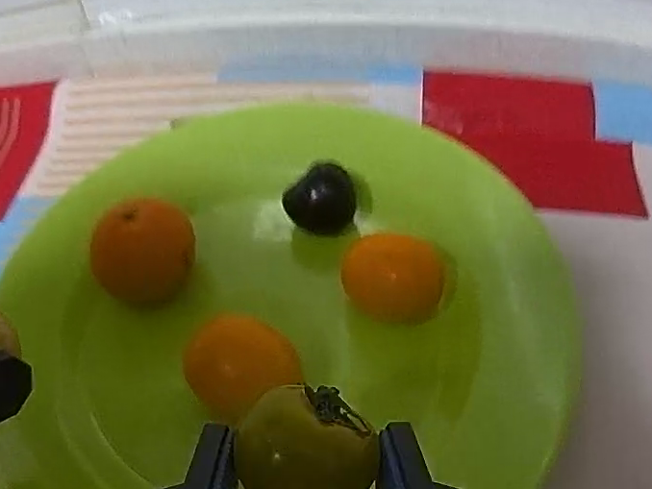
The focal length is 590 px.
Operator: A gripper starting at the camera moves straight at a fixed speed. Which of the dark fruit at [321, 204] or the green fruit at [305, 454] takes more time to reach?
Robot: the dark fruit
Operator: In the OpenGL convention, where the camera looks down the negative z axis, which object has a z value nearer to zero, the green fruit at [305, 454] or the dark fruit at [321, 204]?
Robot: the green fruit
